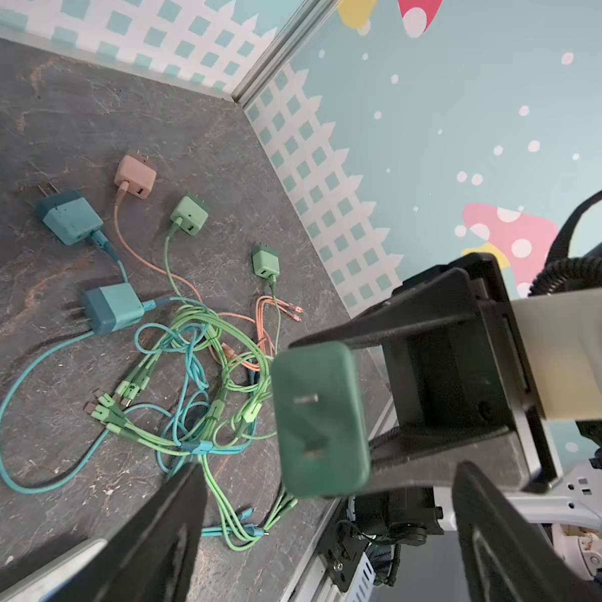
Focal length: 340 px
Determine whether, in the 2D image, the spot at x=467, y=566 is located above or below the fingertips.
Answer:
The spot at x=467, y=566 appears below the fingertips in the 2D image.
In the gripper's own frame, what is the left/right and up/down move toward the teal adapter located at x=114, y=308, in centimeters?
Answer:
It's 21.6 centimeters to the left and 8.4 centimeters down.
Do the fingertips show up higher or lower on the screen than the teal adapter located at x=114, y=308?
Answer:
In the photo, the fingertips appear lower than the teal adapter located at x=114, y=308.
